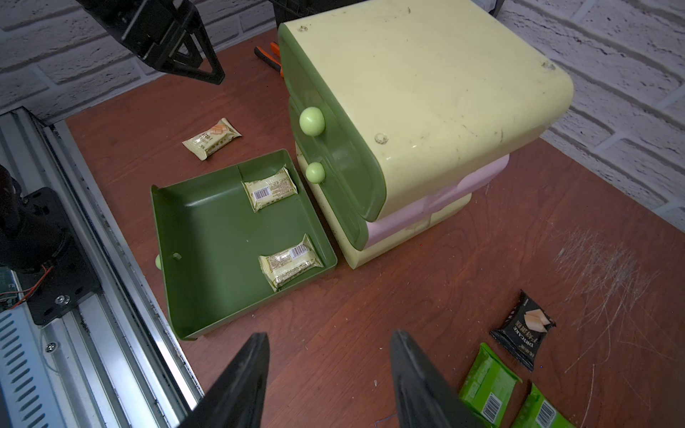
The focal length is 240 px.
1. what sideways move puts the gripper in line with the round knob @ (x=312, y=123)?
Maybe 1.9 cm to the left.
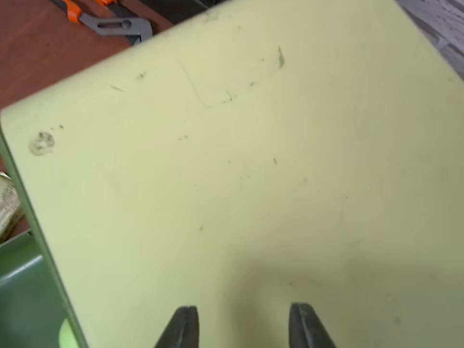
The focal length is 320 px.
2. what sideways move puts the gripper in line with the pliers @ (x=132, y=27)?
Maybe 15.0 cm to the left.
